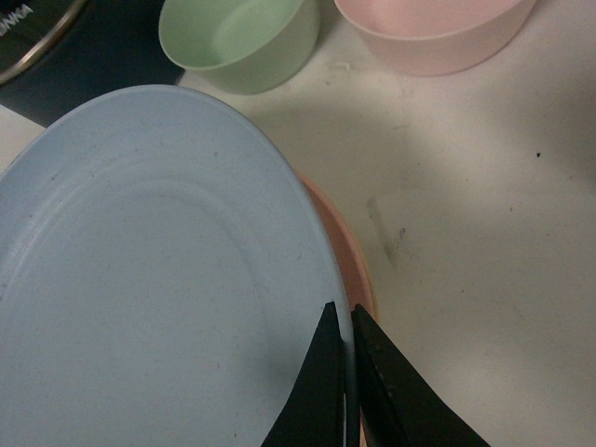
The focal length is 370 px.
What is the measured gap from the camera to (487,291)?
0.18m

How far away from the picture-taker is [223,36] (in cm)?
29.0

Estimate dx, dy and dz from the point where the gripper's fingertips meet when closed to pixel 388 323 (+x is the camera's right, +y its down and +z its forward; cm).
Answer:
(3.8, 2.6, 8.9)

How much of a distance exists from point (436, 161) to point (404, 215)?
0.116 ft

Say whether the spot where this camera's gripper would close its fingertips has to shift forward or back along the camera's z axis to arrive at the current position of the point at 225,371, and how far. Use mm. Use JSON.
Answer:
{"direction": "forward", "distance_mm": 22}

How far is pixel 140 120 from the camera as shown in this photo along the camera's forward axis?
157 millimetres

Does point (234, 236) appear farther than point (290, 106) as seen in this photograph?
No

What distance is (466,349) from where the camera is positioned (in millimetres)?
172

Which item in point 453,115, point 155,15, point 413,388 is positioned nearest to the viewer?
point 413,388

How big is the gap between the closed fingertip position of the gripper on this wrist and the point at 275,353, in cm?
2.9

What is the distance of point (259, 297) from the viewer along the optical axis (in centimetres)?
12.4

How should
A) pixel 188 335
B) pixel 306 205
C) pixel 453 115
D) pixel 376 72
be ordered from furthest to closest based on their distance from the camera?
pixel 376 72 → pixel 453 115 → pixel 188 335 → pixel 306 205

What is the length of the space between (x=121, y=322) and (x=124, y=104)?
0.09 m

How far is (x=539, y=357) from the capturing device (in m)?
0.16

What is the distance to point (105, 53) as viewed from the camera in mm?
245

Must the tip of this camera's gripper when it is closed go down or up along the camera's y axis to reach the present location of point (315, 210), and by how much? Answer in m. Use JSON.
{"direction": "up", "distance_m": 0.027}

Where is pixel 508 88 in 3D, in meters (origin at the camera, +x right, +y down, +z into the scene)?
(0.115, -0.076, 0.201)

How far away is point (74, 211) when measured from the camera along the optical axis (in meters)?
0.18

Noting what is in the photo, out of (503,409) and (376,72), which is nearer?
(503,409)

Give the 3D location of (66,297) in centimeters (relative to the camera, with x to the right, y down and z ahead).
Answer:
(-10.4, 3.1, 16.5)

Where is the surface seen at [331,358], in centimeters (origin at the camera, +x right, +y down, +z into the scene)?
(0.7, 2.7, 7.6)

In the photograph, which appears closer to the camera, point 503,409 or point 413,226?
point 503,409

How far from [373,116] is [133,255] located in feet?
0.52

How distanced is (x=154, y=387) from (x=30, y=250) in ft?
0.34

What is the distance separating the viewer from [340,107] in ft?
0.78

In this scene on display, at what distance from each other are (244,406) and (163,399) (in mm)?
33

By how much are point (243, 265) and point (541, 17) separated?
0.709 feet
